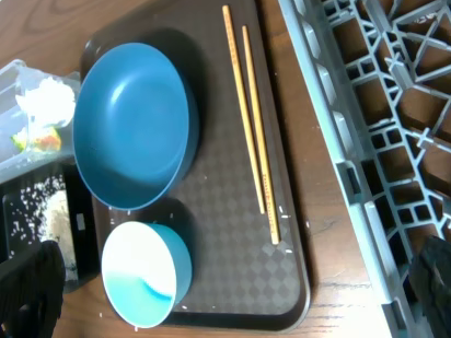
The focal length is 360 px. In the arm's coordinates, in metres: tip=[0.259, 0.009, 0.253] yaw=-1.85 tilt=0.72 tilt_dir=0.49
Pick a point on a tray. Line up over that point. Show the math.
Tray: pixel (250, 288)
Spot straight below the gripper: (368, 203)
Error right in the image ≈ -0.139 m
Error up in the image ≈ -0.107 m
Image right, in the arm's axes = (cos(yaw), sin(yaw)) = (cos(-1.85), sin(-1.85)) = (-0.276, -0.961)
Image up, in the arm's axes = (-sin(yaw), cos(yaw)) = (0.961, -0.276)
Move = error right × image right + error up × image up = -0.139 × (-0.276, -0.961) + (-0.107) × (0.961, -0.276) = (-0.064, 0.163) m
New position = tip + move = (0.259, 0.009) + (-0.064, 0.163) = (0.195, 0.172) m
Length of the move = √((-0.064)² + 0.163²) = 0.175 m
Lined up before the move (within 0.02 m)? 0.175 ≥ 0.02, so no
